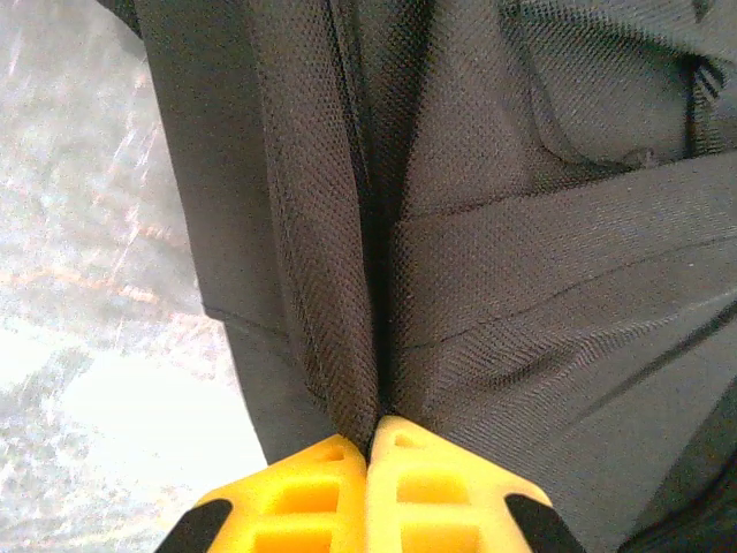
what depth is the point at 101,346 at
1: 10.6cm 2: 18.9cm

2: 18.9cm

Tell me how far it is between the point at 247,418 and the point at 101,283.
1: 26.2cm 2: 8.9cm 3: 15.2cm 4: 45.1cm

2: 8.9cm

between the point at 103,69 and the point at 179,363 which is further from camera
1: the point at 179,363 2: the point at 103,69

1: the point at 179,363

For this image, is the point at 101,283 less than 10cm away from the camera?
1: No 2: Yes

1: No

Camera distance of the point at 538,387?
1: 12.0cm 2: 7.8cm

1: 12.0cm

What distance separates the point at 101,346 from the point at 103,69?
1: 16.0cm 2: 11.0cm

2: 11.0cm

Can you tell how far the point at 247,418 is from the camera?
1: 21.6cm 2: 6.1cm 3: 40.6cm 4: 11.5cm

1: 21.6cm

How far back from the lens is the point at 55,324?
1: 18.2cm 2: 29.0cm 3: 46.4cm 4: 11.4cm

1: 18.2cm

